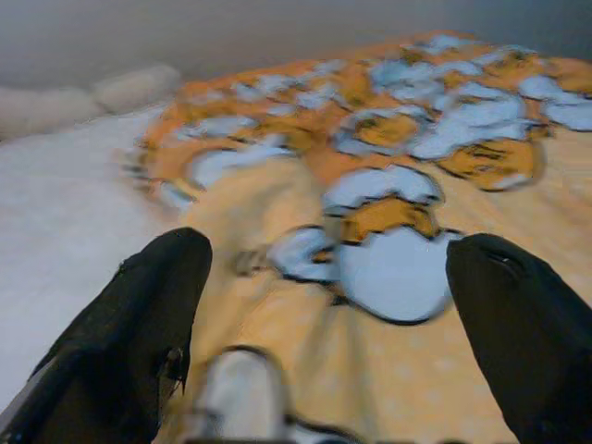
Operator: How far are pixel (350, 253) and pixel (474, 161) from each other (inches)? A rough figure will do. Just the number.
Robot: 8
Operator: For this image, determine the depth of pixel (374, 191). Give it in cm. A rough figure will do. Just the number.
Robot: 44
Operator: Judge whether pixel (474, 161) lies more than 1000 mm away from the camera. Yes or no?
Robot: no
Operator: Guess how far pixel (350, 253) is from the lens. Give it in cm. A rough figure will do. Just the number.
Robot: 36
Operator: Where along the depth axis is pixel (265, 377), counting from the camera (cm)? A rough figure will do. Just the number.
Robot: 25
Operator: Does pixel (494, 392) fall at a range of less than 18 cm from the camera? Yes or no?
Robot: yes
